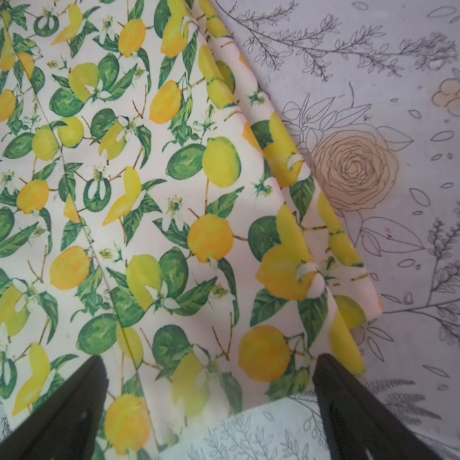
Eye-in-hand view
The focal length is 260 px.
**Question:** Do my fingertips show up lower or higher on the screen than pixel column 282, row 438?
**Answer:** The fingertips are higher in the 2D image.

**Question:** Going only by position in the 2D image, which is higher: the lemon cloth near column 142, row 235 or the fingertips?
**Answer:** In the 2D image, the lemon cloth near column 142, row 235 appears higher than the fingertips.

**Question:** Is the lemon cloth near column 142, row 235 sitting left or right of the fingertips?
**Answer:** Left.

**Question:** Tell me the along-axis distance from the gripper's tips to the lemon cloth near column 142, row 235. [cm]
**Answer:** Around 6.8 cm to go.

